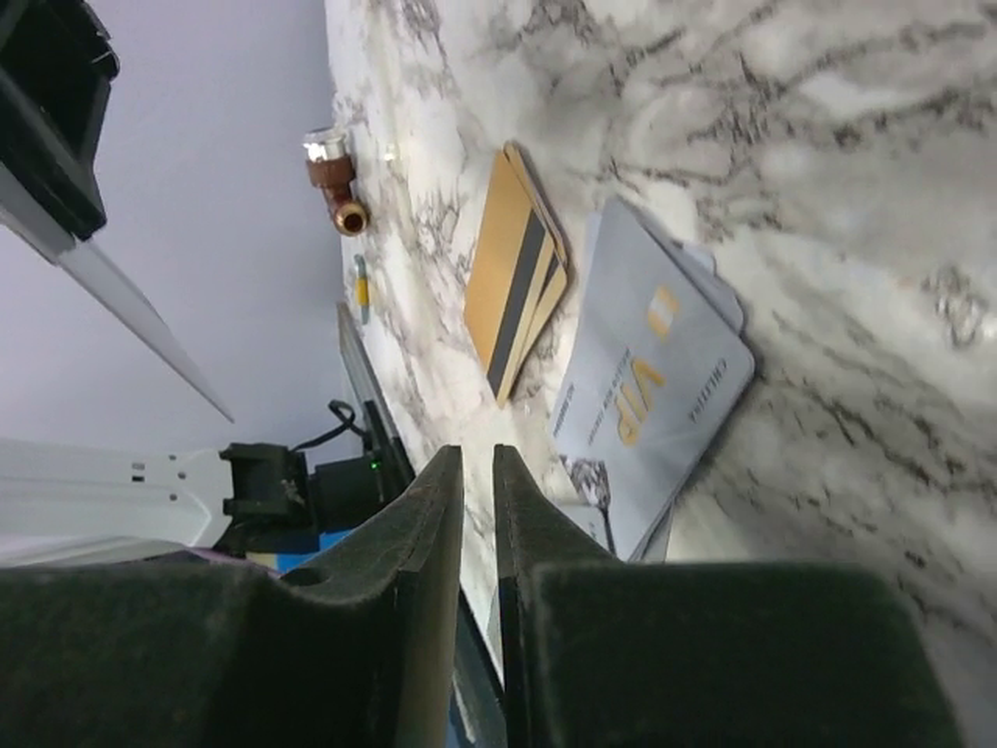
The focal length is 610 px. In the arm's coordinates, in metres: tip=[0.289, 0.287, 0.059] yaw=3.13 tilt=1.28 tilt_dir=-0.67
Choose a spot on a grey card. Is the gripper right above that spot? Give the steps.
Grey card: pixel (659, 366)
Spot straight below the gripper: (621, 436)
Error right in the image ≈ 0.017 m
Error up in the image ≈ 0.022 m
Image right, in the arm's axes = (cos(yaw), sin(yaw)) = (cos(3.13), sin(3.13)) = (-1.000, 0.012)
Image up, in the arm's axes = (-sin(yaw), cos(yaw)) = (-0.012, -1.000)
Move = error right × image right + error up × image up = 0.017 × (-1.000, 0.012) + 0.022 × (-0.012, -1.000) = (-0.017, -0.022) m
Goal = tip + move = (0.289, 0.287) + (-0.017, -0.022) = (0.272, 0.265) m
Length of the move = √((-0.017)² + (-0.022)²) = 0.028 m
Lined up (within 0.02 m)? 0.028 ≥ 0.02, so no
